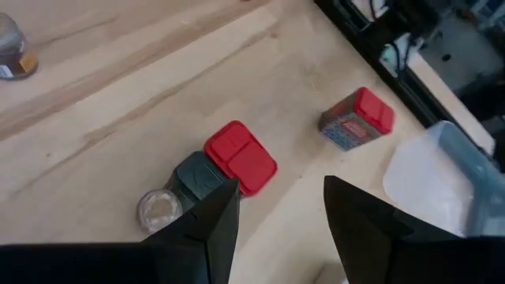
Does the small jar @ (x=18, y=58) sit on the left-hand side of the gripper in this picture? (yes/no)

Yes.

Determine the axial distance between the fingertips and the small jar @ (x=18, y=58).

Around 0.147 m.

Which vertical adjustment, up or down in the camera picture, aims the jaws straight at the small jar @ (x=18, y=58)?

Up.

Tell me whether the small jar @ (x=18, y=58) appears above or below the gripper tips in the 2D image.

Above.

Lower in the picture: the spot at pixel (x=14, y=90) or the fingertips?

The fingertips.

